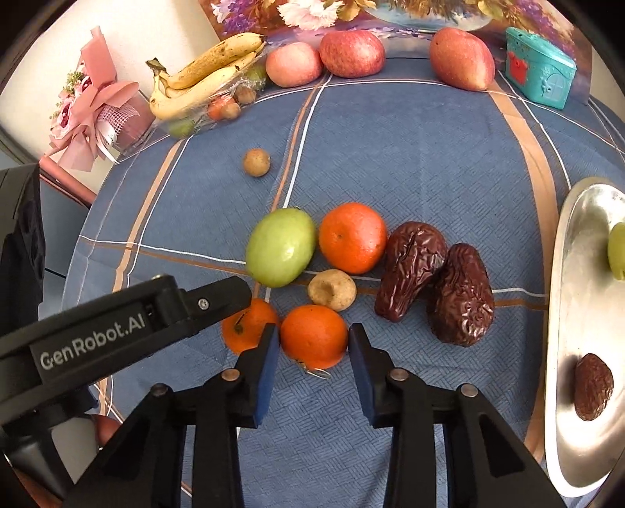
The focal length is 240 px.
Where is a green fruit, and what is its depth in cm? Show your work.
Location: (281, 245)
Endpoints: (262, 283), (299, 209)
Span in pixels = sqrt((299 - 262)**2 + (283 - 209)**2) = 83 px
Real span ~ 4.9 cm
Distance = focal length * real span / span in pixels = 240 * 4.9 / 83 = 14.2 cm
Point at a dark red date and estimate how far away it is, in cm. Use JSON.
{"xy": [415, 254], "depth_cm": 10.8}
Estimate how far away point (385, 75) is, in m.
0.199
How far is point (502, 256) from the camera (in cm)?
11.1
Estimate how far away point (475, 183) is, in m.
0.128
